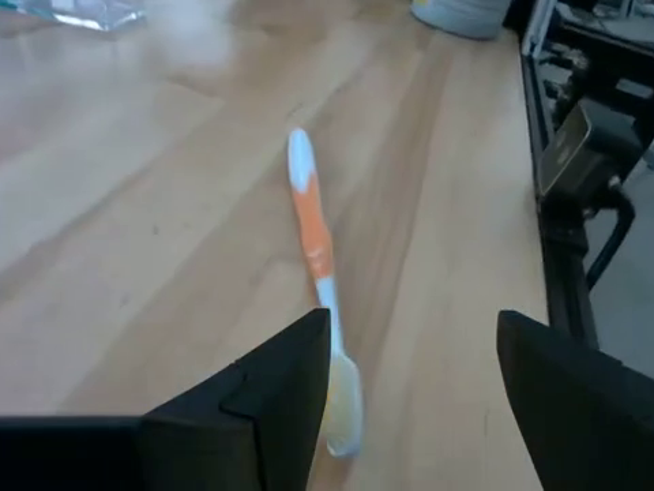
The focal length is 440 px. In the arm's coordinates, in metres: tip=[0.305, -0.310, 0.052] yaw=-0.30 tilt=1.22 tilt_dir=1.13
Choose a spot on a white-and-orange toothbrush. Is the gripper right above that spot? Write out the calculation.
White-and-orange toothbrush: at (341, 420)
Where the gripper would land: (366, 400)
Gap right in the image ≈ -0.007 m
Gap up in the image ≈ -0.007 m
Image right, in the arm's axes = (cos(yaw), sin(yaw)) = (cos(-0.30), sin(-0.30)) = (0.955, -0.296)
Image up, in the arm's axes = (-sin(yaw), cos(yaw)) = (0.296, 0.955)
Move = gap right · image right + gap up · image up = -0.007 · (0.955, -0.296) + (-0.007) · (0.296, 0.955) = (-0.009, -0.005) m
New position = tip + move = (0.305, -0.310) + (-0.009, -0.005) = (0.296, -0.315) m
Distance to move = √((-0.009)² + (-0.005)²) = 0.010 m
Lined up (within 0.02 m)? 0.010 < 0.02, so yes
